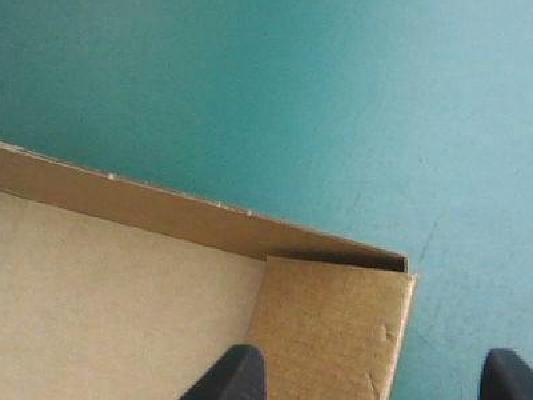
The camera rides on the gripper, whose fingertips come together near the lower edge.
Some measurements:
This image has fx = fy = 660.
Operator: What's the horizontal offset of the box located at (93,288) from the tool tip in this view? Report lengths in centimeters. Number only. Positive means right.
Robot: -15.1
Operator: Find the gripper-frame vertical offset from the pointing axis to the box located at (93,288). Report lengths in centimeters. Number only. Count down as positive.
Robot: 9.0
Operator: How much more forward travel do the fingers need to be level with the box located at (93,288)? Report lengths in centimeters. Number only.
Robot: 22.4
